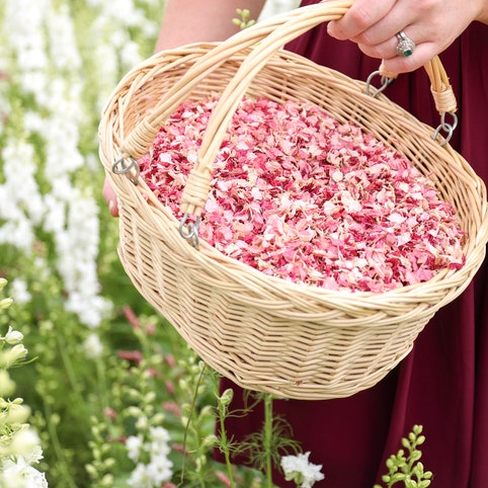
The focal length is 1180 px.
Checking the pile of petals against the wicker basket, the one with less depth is the wicker basket.
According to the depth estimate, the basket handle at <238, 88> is 85.2 cm from the camera.
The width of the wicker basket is 28.7 cm.
